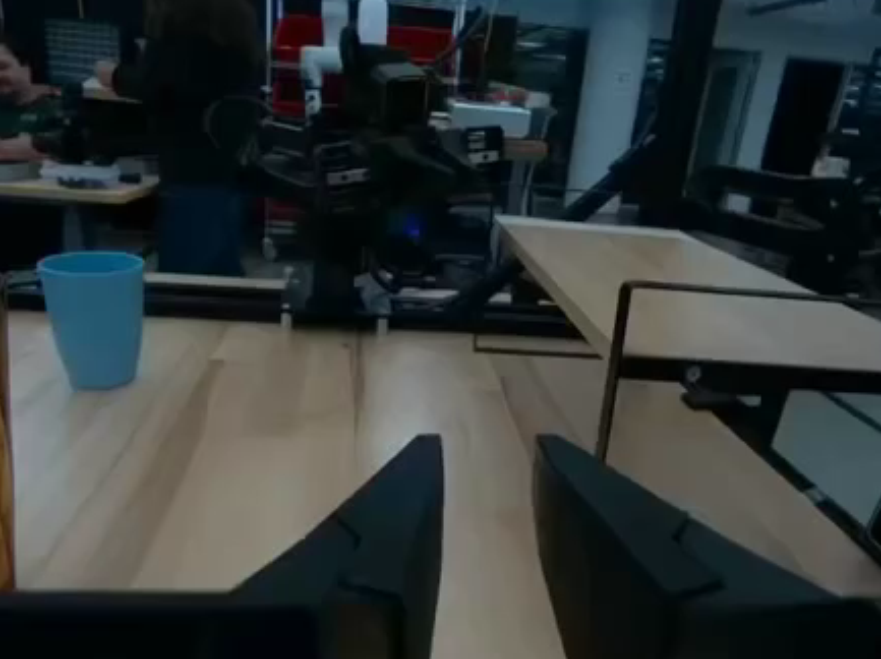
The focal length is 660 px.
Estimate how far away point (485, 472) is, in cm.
48.2
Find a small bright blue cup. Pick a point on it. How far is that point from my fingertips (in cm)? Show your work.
Where the fingertips would meet: pixel (501, 474), depth ≈ 11.0 cm
Small bright blue cup: pixel (94, 281), depth ≈ 51.5 cm
Forward = object depth - fingertip depth = 51.5 - 11.0 = 40.5 cm
Right of the fingertips ≈ -28.2 cm
Down from the fingertips ≈ -8.0 cm
Straight-line distance = √(forward² + right² + down²) = √(40.5² + (-28.2)² + (-8.0)²) = 50.0 cm
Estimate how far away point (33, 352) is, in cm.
60.5
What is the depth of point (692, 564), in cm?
6.5
